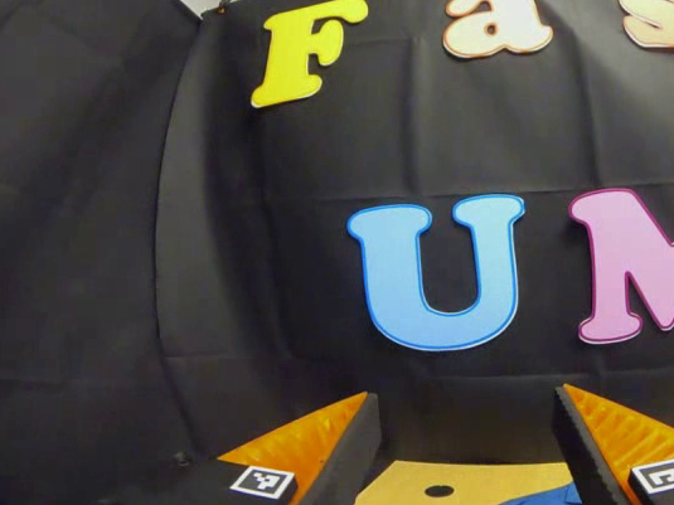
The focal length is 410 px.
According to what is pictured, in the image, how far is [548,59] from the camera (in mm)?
630

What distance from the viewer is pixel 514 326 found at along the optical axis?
2.187 feet

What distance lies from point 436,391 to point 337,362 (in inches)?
8.69

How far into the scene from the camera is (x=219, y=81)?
0.97 meters

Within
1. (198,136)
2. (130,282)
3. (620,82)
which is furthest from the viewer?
(198,136)

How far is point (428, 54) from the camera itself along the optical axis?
2.450 ft

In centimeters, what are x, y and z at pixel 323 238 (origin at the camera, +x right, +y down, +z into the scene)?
(-3.0, -3.2, 84.5)

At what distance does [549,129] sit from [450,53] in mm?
294

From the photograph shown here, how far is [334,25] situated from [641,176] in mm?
799

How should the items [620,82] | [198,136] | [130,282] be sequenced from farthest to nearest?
[198,136], [130,282], [620,82]

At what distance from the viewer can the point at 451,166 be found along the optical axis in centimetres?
72.1

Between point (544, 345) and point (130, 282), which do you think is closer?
point (544, 345)

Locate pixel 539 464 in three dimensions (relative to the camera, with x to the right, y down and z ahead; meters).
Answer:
(0.370, 0.517, 0.653)

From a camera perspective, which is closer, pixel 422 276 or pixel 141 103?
pixel 422 276

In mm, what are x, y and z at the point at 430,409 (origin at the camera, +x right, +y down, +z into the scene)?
(167, 369, 755)

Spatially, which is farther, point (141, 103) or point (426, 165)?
point (141, 103)

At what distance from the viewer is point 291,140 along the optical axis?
88.5cm

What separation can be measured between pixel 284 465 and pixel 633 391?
0.75m

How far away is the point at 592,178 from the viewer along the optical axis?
0.60 metres

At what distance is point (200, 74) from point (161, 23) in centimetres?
22.6

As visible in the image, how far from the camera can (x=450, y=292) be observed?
72.0 centimetres

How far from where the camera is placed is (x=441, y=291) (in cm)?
72.8

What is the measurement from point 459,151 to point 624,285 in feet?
1.38
